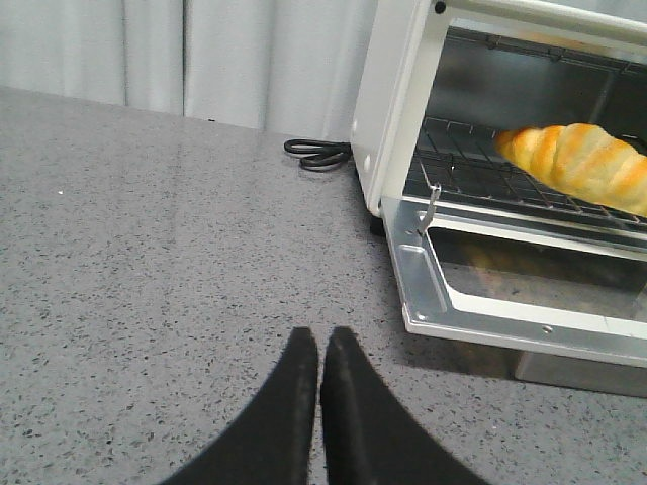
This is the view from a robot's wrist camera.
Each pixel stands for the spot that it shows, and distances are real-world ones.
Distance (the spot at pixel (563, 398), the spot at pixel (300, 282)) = 17.6 centimeters
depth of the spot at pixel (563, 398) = 28.8 centimeters
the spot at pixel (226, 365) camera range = 26.5 centimeters
